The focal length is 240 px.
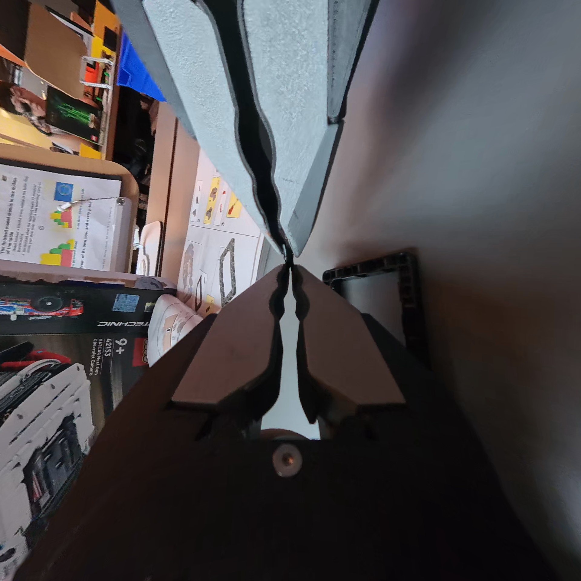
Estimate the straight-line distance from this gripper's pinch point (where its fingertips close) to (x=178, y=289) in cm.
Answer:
25.6

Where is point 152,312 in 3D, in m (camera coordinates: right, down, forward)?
(-0.197, 0.031, 0.348)

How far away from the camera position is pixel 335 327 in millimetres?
89

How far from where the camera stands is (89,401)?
0.306m

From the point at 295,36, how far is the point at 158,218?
51.8cm

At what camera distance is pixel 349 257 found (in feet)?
0.500

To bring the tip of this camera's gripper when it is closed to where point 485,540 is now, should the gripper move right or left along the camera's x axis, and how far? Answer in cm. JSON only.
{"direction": "right", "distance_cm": 3.2}

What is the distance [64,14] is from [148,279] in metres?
5.790

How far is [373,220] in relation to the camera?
0.467 ft

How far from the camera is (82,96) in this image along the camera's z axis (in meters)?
1.383

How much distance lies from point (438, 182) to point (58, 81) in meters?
2.019

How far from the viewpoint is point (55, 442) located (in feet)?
0.927

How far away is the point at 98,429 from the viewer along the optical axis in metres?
0.310

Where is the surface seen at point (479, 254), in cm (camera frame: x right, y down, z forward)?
(8.1, -1.6, 10.5)

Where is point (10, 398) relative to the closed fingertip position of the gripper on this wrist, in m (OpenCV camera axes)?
(-0.301, 0.131, 0.110)

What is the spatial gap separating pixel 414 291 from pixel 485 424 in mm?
60

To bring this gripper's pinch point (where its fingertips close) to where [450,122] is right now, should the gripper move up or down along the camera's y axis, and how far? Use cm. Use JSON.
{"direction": "up", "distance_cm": 6.6}

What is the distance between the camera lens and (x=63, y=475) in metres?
0.284

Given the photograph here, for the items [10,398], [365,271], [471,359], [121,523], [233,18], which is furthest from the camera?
[10,398]

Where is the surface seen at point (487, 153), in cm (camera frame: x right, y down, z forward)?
(8.5, -5.9, 10.5)

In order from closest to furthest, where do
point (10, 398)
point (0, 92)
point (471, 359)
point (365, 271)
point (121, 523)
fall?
1. point (121, 523)
2. point (471, 359)
3. point (365, 271)
4. point (10, 398)
5. point (0, 92)

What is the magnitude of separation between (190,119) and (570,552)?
203mm

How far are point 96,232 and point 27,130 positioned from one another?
19.841 feet

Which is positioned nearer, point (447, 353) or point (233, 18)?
point (233, 18)

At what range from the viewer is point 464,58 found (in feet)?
0.378

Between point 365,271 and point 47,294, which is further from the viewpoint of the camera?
point 47,294

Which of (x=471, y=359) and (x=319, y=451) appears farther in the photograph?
(x=471, y=359)
